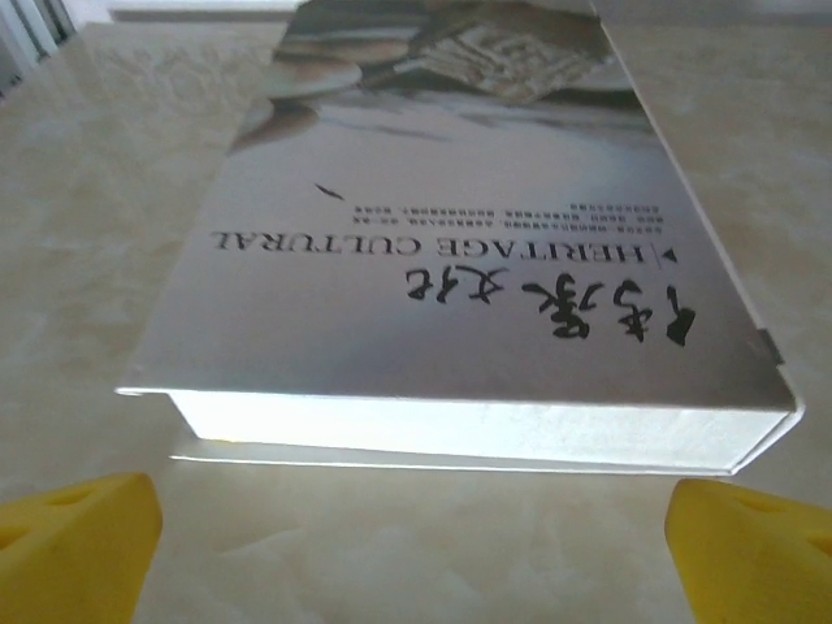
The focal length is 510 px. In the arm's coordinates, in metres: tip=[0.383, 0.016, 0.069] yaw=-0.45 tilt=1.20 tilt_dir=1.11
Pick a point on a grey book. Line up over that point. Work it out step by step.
Grey book: pixel (455, 234)
Where the gripper would land: (406, 588)
Offset right in the image: about 0.014 m
Offset up in the image: about 0.092 m
Image right, in the arm's axes = (cos(yaw), sin(yaw)) = (cos(-0.45), sin(-0.45)) = (0.900, -0.435)
Image up, in the arm's axes = (-sin(yaw), cos(yaw)) = (0.435, 0.900)
Move = offset right * image right + offset up * image up = 0.014 * (0.900, -0.435) + 0.092 * (0.435, 0.900) = (0.053, 0.077) m
Target = tip + move = (0.383, 0.016) + (0.053, 0.077) = (0.436, 0.093) m
Distance to move = sqrt(0.053^2 + 0.077^2) = 0.093 m
Already lined up (within 0.02 m)? 0.093 >= 0.02, so no
